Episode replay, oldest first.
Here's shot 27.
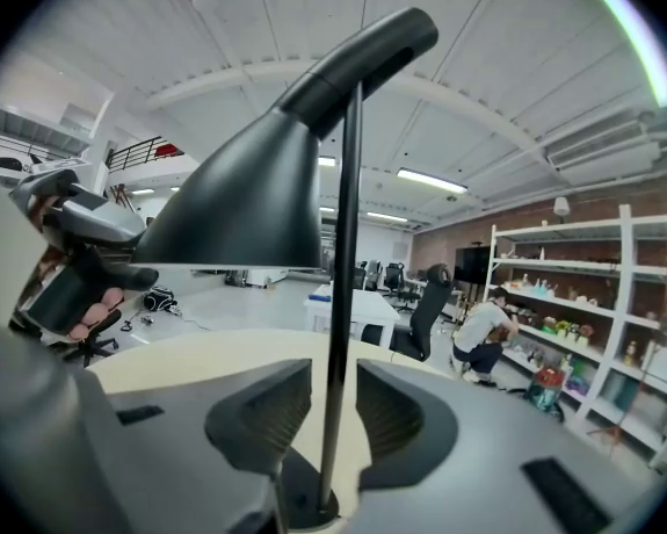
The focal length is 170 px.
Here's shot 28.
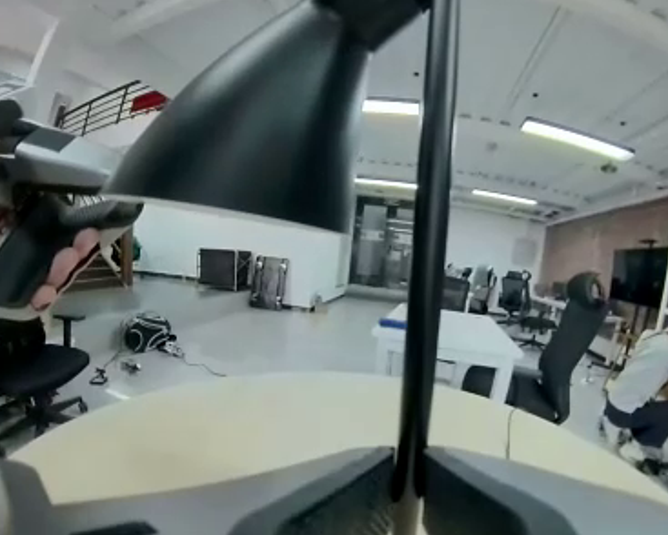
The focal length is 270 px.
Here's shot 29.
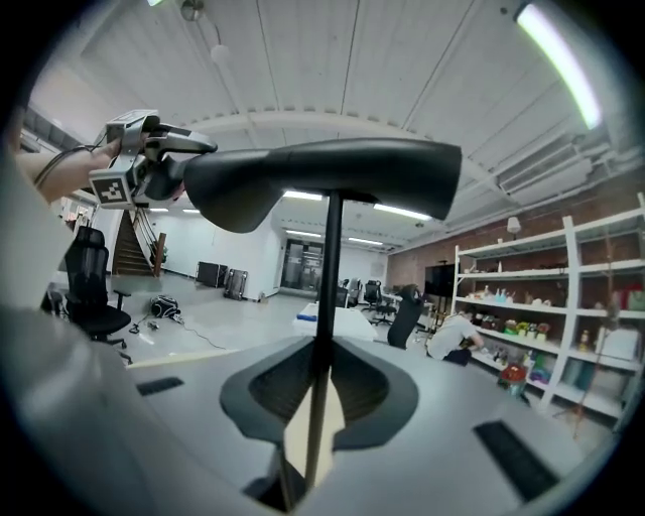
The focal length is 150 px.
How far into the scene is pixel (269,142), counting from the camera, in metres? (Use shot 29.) The camera is 1.83 meters from pixel (269,142).
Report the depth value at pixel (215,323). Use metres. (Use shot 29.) 2.21 meters, roughly.
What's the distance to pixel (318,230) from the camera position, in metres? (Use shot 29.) It's 4.69 meters away.
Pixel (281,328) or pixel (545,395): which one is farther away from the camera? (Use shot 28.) Looks like pixel (281,328).
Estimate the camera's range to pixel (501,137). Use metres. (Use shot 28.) 2.82 meters.
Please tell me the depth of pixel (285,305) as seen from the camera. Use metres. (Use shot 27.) About 3.41 meters.
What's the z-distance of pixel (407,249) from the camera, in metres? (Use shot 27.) Close to 4.98 meters.
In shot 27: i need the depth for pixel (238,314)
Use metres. 2.54 meters, roughly.
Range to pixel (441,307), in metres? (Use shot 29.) It's roughly 2.91 meters from the lens.
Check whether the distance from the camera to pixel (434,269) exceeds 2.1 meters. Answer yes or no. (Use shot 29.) Yes.
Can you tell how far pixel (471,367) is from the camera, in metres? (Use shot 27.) Its depth is about 1.37 meters.
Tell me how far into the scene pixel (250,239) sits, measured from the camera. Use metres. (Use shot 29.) Its depth is about 4.07 meters.
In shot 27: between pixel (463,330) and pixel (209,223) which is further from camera Pixel (463,330), it's more distant.
